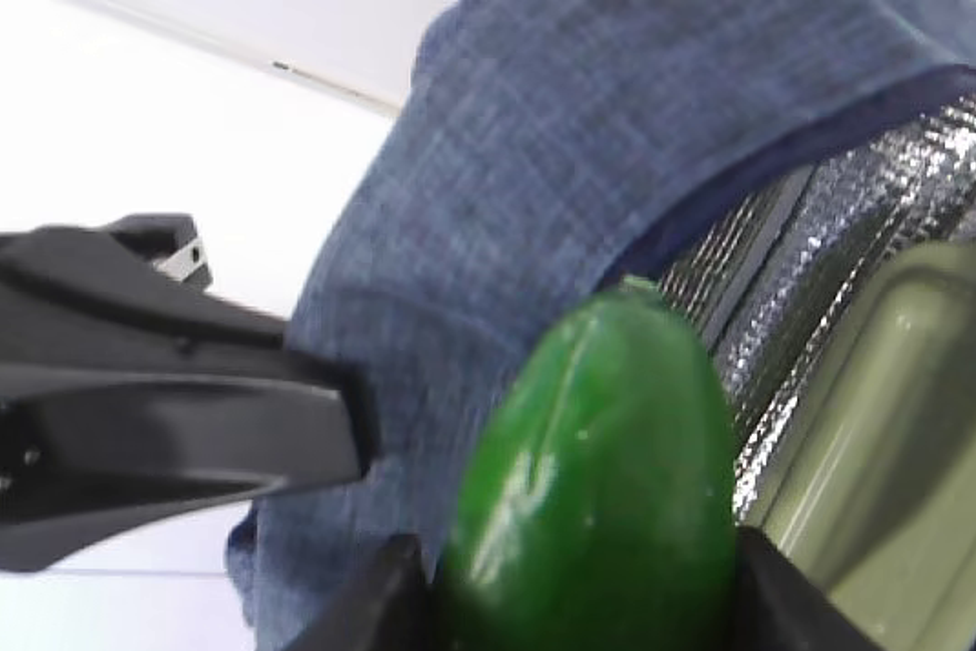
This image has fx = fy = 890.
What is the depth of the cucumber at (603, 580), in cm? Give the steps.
Real size ≈ 3.3 cm
Endpoints: (442, 565), (729, 593)
Size in the image = √((729 - 442)² + (593 - 565)²) = 288 px
Depth = focal length × real size / size in the image = 890 × 3.3 / 288 = 10.2 cm
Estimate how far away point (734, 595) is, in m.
0.102
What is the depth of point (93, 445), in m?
0.174
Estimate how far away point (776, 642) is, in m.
0.089
